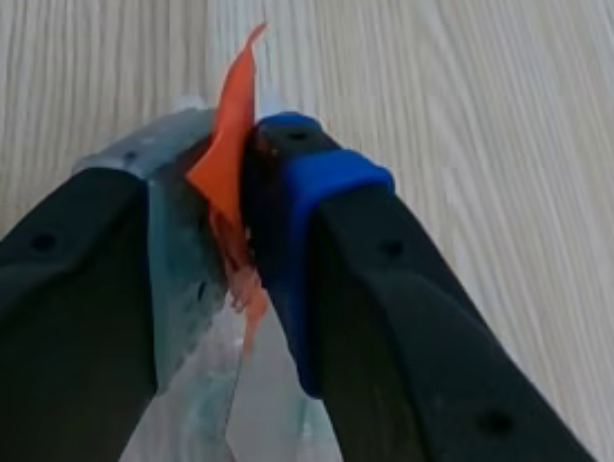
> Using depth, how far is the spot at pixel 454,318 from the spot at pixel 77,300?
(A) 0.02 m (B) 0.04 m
B
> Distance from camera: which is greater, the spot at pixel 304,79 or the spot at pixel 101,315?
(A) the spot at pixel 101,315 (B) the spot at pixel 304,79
B
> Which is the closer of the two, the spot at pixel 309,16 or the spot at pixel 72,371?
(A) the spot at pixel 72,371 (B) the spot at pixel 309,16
A
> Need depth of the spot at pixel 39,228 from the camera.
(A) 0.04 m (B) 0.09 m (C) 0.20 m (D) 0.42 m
B
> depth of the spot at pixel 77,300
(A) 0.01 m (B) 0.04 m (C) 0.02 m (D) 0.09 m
D
